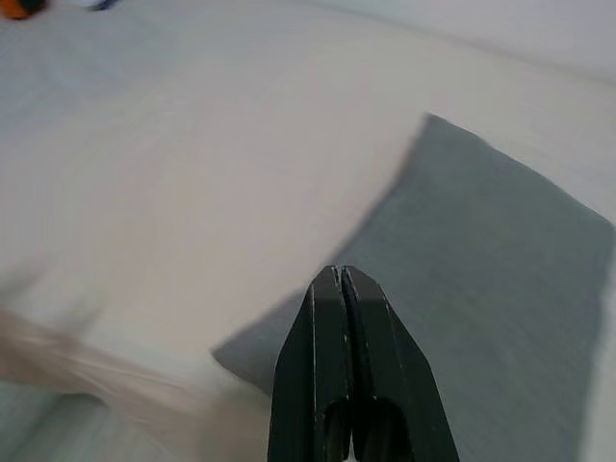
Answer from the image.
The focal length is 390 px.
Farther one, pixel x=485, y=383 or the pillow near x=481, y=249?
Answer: the pillow near x=481, y=249
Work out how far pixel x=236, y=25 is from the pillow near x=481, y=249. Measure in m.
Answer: 0.669 metres
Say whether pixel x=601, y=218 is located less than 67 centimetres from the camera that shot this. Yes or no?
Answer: yes
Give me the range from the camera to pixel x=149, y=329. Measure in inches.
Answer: 14.3 inches
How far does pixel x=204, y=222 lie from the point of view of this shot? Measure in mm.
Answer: 442 millimetres
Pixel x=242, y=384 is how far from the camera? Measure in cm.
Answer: 33.8 centimetres
